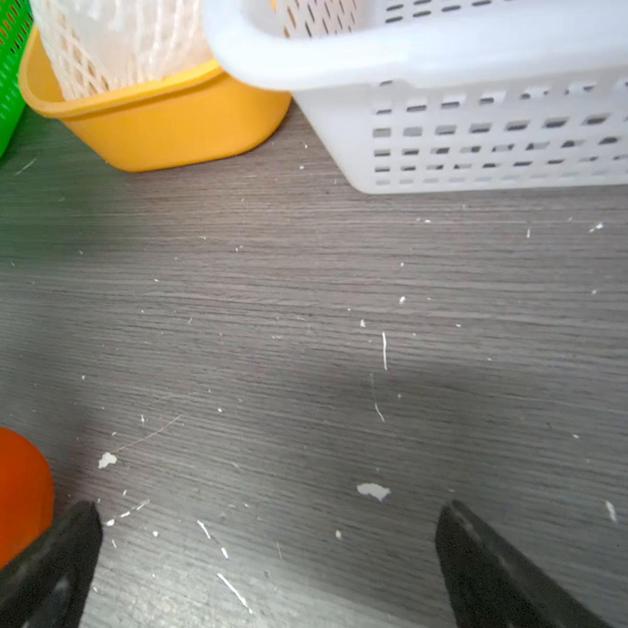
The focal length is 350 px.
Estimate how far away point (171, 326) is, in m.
0.20
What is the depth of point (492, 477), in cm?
13.6
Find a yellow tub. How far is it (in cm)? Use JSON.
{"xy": [195, 116], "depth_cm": 18.7}
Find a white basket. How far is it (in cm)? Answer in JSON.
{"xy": [590, 116], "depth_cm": 10.6}
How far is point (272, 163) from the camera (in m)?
0.21
